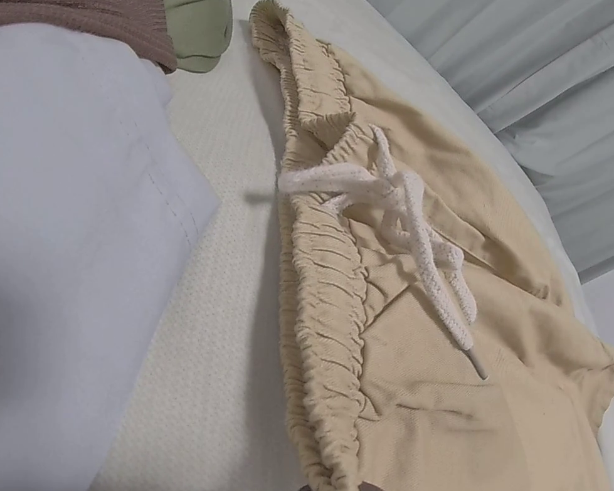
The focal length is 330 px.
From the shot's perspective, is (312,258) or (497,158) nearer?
(312,258)

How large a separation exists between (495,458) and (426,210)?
12.9 centimetres

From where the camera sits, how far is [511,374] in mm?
182

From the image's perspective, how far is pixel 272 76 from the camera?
0.201 m

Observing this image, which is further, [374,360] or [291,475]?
[374,360]

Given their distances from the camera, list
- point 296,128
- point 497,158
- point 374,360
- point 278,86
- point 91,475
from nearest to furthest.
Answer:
point 91,475
point 374,360
point 296,128
point 278,86
point 497,158

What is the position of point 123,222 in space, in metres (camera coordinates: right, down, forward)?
(-0.045, -0.007, 0.076)

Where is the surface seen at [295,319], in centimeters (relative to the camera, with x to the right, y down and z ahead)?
(-0.4, 2.3, 10.2)

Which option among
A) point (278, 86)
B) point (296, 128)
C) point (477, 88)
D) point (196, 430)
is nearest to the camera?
point (196, 430)

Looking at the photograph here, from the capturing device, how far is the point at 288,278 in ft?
0.368

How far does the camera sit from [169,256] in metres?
0.087

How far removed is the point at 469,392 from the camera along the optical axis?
11.5 cm

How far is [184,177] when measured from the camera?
0.102 meters

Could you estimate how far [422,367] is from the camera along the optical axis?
0.358ft

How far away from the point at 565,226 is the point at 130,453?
2.000 m

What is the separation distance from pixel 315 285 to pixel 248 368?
3.4 cm

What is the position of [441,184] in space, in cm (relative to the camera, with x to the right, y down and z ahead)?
(7.5, -3.7, 17.8)

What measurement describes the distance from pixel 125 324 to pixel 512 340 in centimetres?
22.6

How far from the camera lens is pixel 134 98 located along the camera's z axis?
0.289ft

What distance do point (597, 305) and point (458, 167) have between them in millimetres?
2242

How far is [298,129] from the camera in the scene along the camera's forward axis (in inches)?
6.17

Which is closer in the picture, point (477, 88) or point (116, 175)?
point (116, 175)

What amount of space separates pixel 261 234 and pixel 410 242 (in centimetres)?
5.6
